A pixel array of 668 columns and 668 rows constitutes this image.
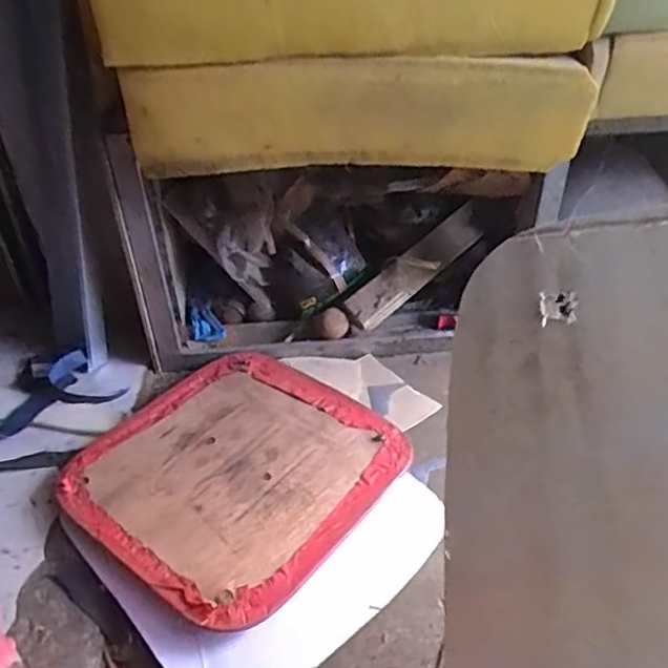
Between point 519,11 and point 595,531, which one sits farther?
point 519,11

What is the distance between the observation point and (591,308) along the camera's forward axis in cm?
28.8

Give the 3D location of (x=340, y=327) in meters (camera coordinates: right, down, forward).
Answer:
(0.011, -0.011, 0.973)

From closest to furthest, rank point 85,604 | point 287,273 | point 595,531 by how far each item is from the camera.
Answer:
point 595,531 < point 85,604 < point 287,273

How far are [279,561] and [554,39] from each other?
662 millimetres

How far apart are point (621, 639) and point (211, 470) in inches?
22.99

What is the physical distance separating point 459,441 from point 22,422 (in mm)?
728

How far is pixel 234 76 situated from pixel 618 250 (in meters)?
0.522

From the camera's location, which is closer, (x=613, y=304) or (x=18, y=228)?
(x=613, y=304)

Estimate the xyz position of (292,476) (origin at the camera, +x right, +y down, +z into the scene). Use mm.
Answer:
(-51, 176, 759)

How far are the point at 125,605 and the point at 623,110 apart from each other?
0.821 m

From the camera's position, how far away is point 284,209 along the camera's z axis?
1046mm

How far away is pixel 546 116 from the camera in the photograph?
74.3 centimetres

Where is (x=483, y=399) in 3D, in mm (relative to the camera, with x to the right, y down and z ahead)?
(72, 31, 294)

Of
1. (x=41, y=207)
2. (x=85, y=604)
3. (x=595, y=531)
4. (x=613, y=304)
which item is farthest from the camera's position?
(x=41, y=207)

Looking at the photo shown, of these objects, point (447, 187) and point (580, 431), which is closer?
point (580, 431)

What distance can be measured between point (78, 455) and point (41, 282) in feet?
1.222

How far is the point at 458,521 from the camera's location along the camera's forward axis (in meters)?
0.278

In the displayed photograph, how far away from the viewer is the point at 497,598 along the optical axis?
0.260 metres

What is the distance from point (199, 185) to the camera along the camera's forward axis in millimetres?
922

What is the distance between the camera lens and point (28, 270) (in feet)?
3.271

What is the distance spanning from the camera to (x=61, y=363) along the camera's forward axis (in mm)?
891

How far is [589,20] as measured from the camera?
694 millimetres
